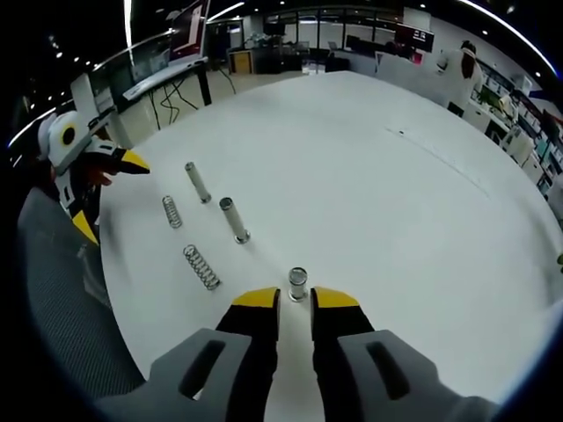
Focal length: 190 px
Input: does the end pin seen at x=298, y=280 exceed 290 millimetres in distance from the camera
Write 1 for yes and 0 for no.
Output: 0
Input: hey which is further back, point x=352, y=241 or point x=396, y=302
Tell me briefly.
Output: Point x=352, y=241.
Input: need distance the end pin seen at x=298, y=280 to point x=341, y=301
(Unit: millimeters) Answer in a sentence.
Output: They're about 42 millimetres apart.
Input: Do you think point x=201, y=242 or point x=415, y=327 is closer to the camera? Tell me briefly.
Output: Point x=415, y=327.
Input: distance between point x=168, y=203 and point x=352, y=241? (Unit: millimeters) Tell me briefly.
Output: Best guess: 238 millimetres.
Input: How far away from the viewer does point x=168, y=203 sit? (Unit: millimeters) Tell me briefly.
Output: 220 millimetres or so.
